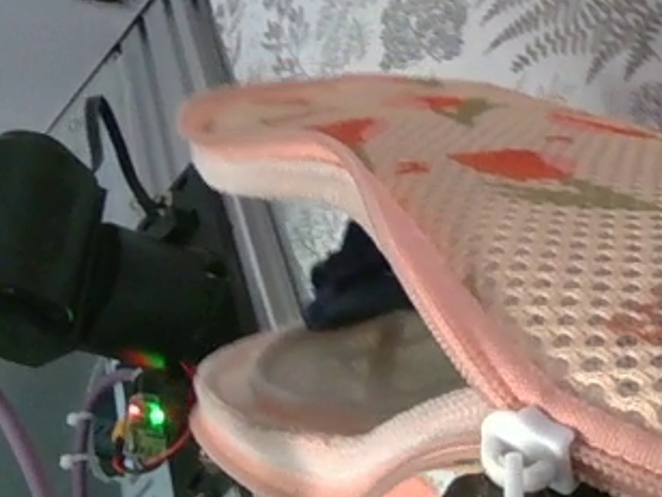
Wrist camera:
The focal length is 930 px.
In this picture, how far from the camera is the point at (168, 263), in cm? Tell me briefly. Answer: 47.4 cm, roughly.
What's the range from the camera to the point at (130, 59), in cm? Tell me briefly. Answer: About 71.4 cm.
Report the depth value at the point at (136, 265). (in cm) Answer in a sentence. Answer: It's about 46.4 cm away.
Please verify whether the lens is less than 4 cm from the point at (589, 442). Answer: nope
From the camera, how far is the point at (18, 136), in cm? Tell me briefly. Answer: 43.1 cm from the camera.
